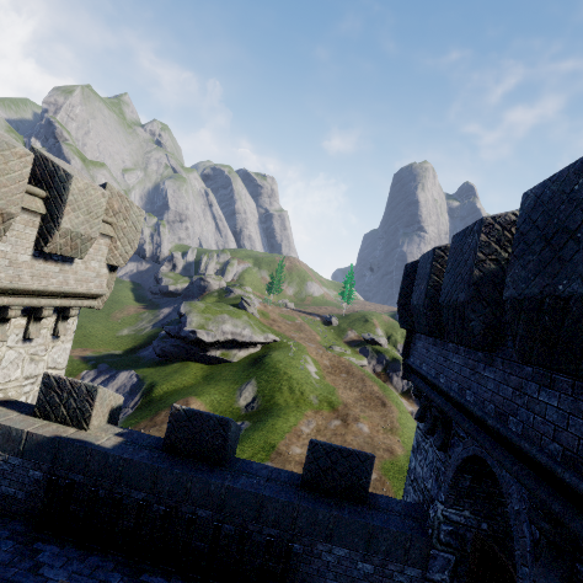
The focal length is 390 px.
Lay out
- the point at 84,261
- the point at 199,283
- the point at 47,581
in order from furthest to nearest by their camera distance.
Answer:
the point at 199,283 > the point at 84,261 > the point at 47,581

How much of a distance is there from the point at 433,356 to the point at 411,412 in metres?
46.3

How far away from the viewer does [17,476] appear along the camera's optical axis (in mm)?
8133

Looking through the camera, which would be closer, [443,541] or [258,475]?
[443,541]

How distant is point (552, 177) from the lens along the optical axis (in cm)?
356

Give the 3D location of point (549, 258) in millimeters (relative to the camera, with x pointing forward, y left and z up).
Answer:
(3343, -2234, 282)

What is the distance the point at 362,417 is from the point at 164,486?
35171mm

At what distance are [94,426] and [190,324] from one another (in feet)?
137

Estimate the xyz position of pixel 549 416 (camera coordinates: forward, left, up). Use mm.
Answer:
(3774, -2484, -1201)

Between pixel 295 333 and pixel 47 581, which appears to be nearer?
pixel 47 581

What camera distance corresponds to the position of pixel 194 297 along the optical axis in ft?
247

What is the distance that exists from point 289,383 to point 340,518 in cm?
3638

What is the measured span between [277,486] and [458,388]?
4.09 meters

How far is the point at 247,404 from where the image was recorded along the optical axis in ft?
136

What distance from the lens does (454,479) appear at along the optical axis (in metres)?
7.05

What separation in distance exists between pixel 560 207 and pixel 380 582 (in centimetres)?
720

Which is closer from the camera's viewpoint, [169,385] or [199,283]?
[169,385]

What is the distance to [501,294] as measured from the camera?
5.25 m

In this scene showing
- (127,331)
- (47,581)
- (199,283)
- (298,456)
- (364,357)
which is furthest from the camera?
(199,283)

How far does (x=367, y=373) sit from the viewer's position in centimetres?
5176

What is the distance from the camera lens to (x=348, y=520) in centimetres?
738

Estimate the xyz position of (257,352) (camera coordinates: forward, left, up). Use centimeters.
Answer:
(5216, 438, -797)

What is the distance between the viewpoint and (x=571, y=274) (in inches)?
117
